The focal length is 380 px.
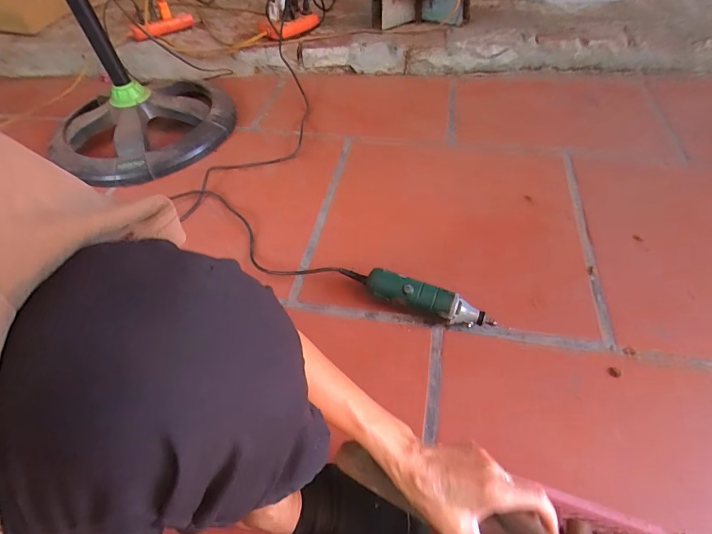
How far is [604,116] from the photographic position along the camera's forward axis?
95.4 cm

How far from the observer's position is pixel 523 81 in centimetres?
109.5

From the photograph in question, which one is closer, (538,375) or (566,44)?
(538,375)

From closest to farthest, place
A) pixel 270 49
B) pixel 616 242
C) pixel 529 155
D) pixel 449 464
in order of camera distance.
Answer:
pixel 449 464
pixel 616 242
pixel 529 155
pixel 270 49

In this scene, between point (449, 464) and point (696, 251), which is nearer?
point (449, 464)

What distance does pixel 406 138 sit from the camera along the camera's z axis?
0.99m

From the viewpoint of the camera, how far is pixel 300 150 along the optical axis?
999 millimetres

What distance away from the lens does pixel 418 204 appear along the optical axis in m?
0.80

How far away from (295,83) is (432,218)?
713 mm

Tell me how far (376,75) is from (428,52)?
167mm

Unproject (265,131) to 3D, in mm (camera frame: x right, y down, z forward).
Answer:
(-254, -378, 1070)

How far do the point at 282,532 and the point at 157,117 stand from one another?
1018 mm

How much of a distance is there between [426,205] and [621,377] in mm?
442

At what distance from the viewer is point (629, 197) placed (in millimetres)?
871

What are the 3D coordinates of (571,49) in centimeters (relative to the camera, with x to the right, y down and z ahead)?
(59.1, -59.6, 105.2)

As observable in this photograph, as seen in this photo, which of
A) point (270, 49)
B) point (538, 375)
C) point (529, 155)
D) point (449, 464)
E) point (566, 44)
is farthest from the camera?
point (270, 49)

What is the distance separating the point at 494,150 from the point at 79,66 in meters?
1.42

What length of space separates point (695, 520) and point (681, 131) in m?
0.90

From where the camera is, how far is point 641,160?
926 millimetres

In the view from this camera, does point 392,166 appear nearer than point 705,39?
Yes

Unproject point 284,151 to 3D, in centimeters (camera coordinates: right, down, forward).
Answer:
(-19.4, -31.2, 103.3)

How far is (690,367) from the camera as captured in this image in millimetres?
567

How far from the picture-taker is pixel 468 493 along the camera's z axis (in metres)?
0.33
